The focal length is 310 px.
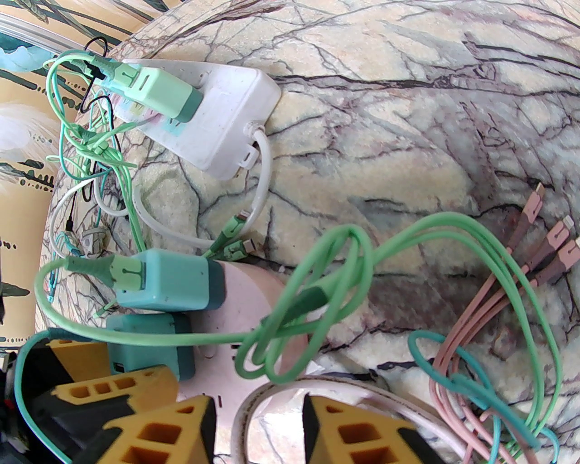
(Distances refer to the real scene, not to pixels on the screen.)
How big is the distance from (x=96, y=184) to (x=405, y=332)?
0.338 m

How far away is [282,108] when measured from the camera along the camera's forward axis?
19.7 cm

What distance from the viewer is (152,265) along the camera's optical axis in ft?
0.403

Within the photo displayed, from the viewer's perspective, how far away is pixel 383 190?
149mm

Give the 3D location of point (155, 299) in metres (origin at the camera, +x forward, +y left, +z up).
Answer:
(0.120, 0.045, -0.027)

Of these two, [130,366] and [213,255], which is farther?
[213,255]

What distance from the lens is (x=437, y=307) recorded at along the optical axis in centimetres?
12.3

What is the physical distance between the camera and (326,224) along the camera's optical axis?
0.543ft

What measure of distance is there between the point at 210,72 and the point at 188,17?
215 millimetres

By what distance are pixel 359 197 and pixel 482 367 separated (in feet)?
0.369

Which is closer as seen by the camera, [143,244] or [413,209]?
[413,209]

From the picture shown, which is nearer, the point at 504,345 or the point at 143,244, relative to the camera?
the point at 504,345

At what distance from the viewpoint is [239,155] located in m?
0.199

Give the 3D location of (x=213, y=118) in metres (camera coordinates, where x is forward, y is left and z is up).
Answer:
(0.190, 0.032, 0.077)

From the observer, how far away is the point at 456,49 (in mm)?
129

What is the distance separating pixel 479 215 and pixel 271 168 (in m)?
0.122

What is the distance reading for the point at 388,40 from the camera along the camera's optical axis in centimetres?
15.7
